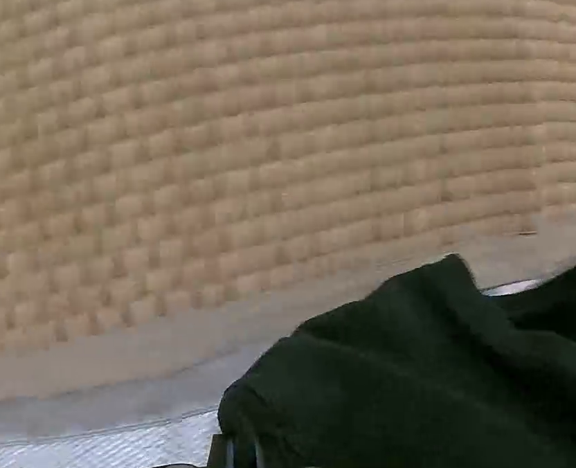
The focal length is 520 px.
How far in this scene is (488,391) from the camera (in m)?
0.18

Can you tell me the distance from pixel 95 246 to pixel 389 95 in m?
0.15

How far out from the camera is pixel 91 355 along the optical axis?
221 millimetres

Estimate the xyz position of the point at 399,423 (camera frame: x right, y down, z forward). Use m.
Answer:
(0.038, 0.061, 0.161)

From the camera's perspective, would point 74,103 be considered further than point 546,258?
No

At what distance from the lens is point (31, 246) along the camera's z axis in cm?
21.0

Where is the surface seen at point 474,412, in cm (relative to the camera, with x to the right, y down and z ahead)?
(6.6, 5.9, 16.4)

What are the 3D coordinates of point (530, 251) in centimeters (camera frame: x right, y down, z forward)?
(12.6, 0.5, 24.9)

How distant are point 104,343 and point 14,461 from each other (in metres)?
0.07

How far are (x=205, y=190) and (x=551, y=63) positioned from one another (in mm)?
194

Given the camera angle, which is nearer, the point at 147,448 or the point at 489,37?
the point at 147,448

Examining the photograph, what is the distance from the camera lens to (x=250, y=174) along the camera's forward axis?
0.22 m

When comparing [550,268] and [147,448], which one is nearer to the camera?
[147,448]

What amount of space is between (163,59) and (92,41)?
31mm

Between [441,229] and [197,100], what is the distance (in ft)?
0.43

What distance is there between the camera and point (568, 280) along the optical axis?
20.9 cm

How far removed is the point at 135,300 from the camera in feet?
0.74

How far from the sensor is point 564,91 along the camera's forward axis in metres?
0.25

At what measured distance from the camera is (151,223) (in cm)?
21.9

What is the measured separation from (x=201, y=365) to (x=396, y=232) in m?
0.11

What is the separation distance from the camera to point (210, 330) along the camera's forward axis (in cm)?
22.8
